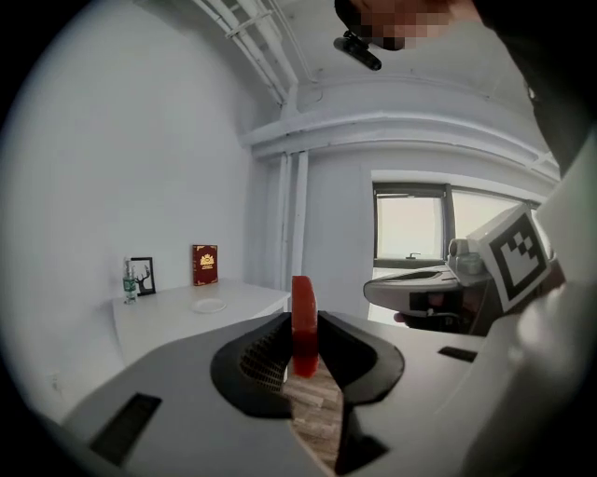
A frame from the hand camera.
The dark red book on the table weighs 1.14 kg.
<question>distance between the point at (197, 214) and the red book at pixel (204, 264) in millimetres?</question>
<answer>335 millimeters.</answer>
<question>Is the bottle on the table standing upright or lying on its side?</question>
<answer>Standing upright</answer>
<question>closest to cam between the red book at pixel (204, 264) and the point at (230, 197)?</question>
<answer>The red book at pixel (204, 264).</answer>
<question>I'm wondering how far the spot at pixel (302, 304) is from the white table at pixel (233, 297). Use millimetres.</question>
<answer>722 millimeters.</answer>
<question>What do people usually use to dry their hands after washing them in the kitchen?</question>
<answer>A towel</answer>
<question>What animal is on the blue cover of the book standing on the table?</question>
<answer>The book's cover is dark red rather than blue, and it shows a gold design, not a clear animal.</answer>
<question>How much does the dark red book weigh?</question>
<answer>1.14 kg</answer>
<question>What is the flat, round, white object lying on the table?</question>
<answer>It looks like a small white plate.</answer>
